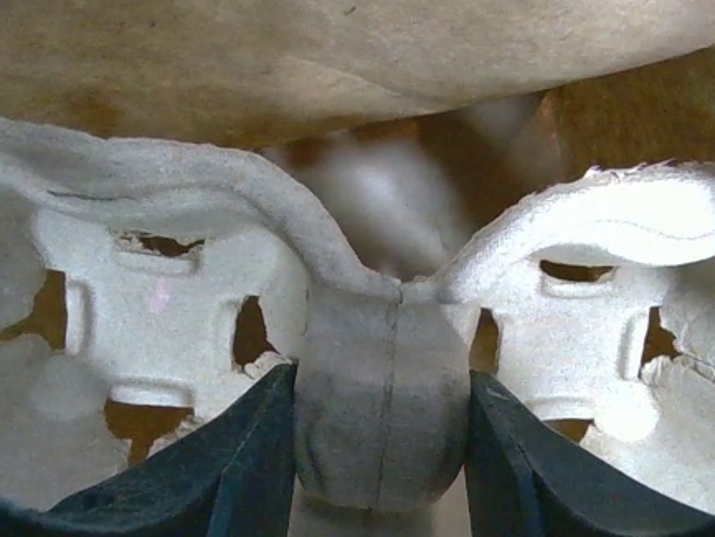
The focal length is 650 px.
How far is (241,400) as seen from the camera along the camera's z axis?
10.7 centimetres

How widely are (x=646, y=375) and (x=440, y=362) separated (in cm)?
7.1

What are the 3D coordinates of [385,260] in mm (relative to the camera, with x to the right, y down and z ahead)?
(8, -2, 176)

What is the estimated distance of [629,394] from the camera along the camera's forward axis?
16.1 centimetres

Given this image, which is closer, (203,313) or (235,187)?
(235,187)

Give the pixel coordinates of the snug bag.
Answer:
(360,17)

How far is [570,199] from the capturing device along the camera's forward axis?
0.107 m

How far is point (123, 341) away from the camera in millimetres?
155

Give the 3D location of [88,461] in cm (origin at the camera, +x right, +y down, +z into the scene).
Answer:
(-6.3, 4.6, 15.5)

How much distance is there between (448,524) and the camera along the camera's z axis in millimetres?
140

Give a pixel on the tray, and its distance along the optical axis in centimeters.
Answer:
(699,296), 14.7 centimeters

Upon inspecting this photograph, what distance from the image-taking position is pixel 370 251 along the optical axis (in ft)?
0.576

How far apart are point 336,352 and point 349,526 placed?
0.044 meters

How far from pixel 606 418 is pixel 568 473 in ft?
0.313

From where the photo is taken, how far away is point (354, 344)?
0.121 metres

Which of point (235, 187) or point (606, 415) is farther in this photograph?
point (606, 415)

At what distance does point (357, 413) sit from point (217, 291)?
49 mm

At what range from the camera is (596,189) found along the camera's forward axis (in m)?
0.106
